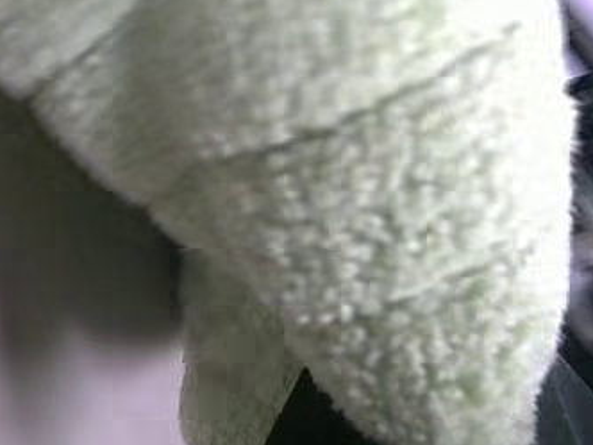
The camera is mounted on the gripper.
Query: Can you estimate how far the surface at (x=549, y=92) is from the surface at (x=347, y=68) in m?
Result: Roughly 0.02 m
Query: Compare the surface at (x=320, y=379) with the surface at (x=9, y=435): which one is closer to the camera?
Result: The surface at (x=320, y=379)
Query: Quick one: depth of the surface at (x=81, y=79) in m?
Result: Roughly 0.06 m
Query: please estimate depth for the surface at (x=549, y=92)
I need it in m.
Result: Roughly 0.06 m
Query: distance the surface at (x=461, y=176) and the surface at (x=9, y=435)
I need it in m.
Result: Roughly 0.09 m
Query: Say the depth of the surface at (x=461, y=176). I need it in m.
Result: Roughly 0.05 m
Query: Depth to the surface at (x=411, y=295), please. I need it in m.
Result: Roughly 0.06 m
